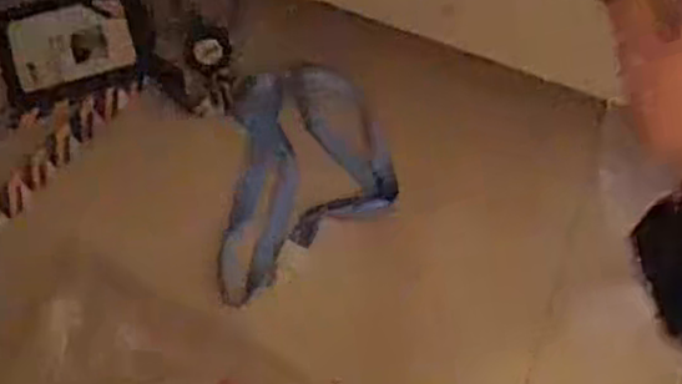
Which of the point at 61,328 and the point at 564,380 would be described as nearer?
the point at 61,328

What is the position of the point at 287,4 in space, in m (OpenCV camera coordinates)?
(-0.036, -0.125, 0.633)

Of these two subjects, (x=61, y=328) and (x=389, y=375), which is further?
(x=389, y=375)

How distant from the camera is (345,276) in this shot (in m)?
0.666

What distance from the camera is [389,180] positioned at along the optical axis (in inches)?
26.18

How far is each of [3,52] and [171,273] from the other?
0.610 feet

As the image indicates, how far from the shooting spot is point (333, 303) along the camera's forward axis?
667mm

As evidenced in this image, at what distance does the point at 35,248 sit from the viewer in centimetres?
61.6

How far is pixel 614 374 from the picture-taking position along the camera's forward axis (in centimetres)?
66.0

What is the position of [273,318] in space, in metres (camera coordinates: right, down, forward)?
(-0.047, 0.089, 0.654)

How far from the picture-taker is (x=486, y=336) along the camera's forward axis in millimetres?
676

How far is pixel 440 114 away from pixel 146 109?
20.3 cm

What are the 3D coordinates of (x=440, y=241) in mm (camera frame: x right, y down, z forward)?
(71, 35, 672)

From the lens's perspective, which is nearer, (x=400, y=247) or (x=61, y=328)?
(x=61, y=328)

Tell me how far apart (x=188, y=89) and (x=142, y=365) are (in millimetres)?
189

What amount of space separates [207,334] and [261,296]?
47 millimetres

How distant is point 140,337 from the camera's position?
2.001 ft

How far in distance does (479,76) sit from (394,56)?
0.195 feet

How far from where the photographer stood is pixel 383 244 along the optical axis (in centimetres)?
66.9

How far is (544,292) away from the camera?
667 mm

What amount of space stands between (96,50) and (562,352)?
387 millimetres
